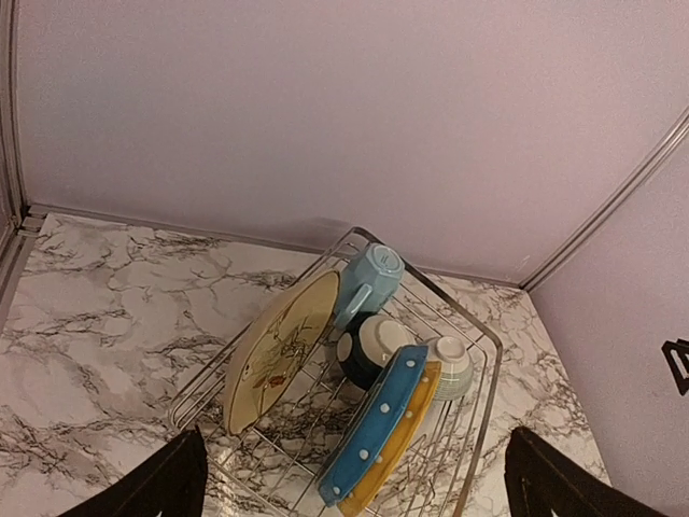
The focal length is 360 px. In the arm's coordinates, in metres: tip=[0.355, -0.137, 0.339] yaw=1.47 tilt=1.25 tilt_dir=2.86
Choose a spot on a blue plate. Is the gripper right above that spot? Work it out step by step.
Blue plate: at (374, 424)
Going straight down, the gripper lands at: (211, 514)
Offset right in the image: about 0.099 m
Offset up in the image: about 0.074 m
Image right, in the arm's axes = (cos(yaw), sin(yaw)) = (cos(1.47), sin(1.47)) = (0.101, 0.995)
Image up, in the arm's axes = (-sin(yaw), cos(yaw)) = (-0.995, 0.101)
Move = offset right * image right + offset up * image up = 0.099 * (0.101, 0.995) + 0.074 * (-0.995, 0.101) = (-0.064, 0.106) m
Goal = tip + move = (0.355, -0.137) + (-0.064, 0.106) = (0.291, -0.031) m
Distance to move = sqrt((-0.064)^2 + 0.106^2) = 0.124 m
Lined up (within 0.02 m)? 0.124 >= 0.02, so no
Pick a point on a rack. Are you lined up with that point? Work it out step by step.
Rack: at (273, 462)
Going straight down, the gripper lands at: (211, 514)
Offset right in the image: about 0.065 m
Offset up in the image: about 0.074 m
Image right, in the arm's axes = (cos(yaw), sin(yaw)) = (cos(1.47), sin(1.47)) = (0.101, 0.995)
Image up, in the arm's axes = (-sin(yaw), cos(yaw)) = (-0.995, 0.101)
Move = offset right * image right + offset up * image up = 0.065 * (0.101, 0.995) + 0.074 * (-0.995, 0.101) = (-0.067, 0.072) m
Goal = tip + move = (0.355, -0.137) + (-0.067, 0.072) = (0.288, -0.065) m
Distance to move = sqrt((-0.067)^2 + 0.072^2) = 0.098 m
Lined up (within 0.02 m)? 0.098 >= 0.02, so no
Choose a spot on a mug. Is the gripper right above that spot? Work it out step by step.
Mug: at (371, 277)
Going straight down, the gripper lands at: (211, 514)
Offset right in the image: about 0.137 m
Offset up in the image: about 0.298 m
Image right, in the arm's axes = (cos(yaw), sin(yaw)) = (cos(1.47), sin(1.47)) = (0.101, 0.995)
Image up, in the arm's axes = (-sin(yaw), cos(yaw)) = (-0.995, 0.101)
Move = offset right * image right + offset up * image up = 0.137 * (0.101, 0.995) + 0.298 * (-0.995, 0.101) = (-0.283, 0.166) m
Goal = tip + move = (0.355, -0.137) + (-0.283, 0.166) = (0.072, 0.029) m
Distance to move = sqrt((-0.283)^2 + 0.166^2) = 0.328 m
Lined up (within 0.02 m)? 0.328 >= 0.02, so no
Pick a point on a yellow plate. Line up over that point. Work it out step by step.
Yellow plate: at (379, 473)
Going straight down, the gripper lands at: (211, 514)
Offset right in the image: about 0.112 m
Offset up in the image: about 0.037 m
Image right, in the arm's axes = (cos(yaw), sin(yaw)) = (cos(1.47), sin(1.47)) = (0.101, 0.995)
Image up, in the arm's axes = (-sin(yaw), cos(yaw)) = (-0.995, 0.101)
Move = offset right * image right + offset up * image up = 0.112 * (0.101, 0.995) + 0.037 * (-0.995, 0.101) = (-0.026, 0.115) m
Goal = tip + move = (0.355, -0.137) + (-0.026, 0.115) = (0.329, -0.022) m
Distance to move = sqrt((-0.026)^2 + 0.115^2) = 0.118 m
Lined up before moving (within 0.02 m)? 0.118 >= 0.02, so no
